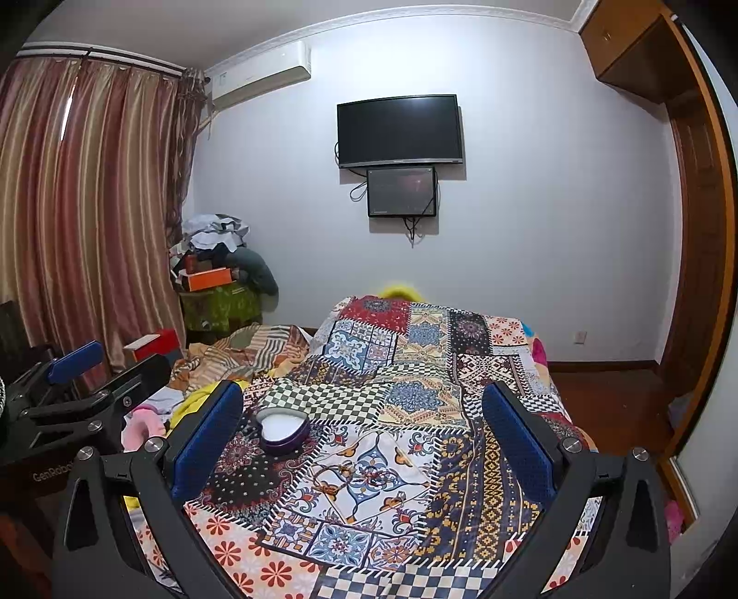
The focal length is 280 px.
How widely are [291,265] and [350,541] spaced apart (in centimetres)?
180.2

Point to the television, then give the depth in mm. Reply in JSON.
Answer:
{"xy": [399, 132], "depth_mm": 1402}

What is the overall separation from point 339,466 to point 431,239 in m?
1.434

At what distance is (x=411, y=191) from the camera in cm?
148.2

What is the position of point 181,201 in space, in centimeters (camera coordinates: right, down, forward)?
(-145.7, -84.6, 189.4)

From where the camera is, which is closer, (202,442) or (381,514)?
(202,442)

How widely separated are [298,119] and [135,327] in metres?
1.774

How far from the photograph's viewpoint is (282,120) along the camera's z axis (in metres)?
1.634

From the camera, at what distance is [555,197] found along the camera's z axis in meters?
1.295

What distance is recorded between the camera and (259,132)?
1.703 meters

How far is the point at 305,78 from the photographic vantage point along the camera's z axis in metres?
1.496

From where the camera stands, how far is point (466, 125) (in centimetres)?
133.4

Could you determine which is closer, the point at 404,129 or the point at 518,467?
the point at 518,467

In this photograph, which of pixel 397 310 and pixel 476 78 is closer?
pixel 397 310

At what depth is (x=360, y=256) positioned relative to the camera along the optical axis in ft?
5.771

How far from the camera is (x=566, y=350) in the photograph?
1514 mm

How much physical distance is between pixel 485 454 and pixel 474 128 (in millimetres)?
1654

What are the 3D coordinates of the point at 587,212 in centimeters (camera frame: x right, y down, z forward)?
(137.1, -55.6, 124.4)
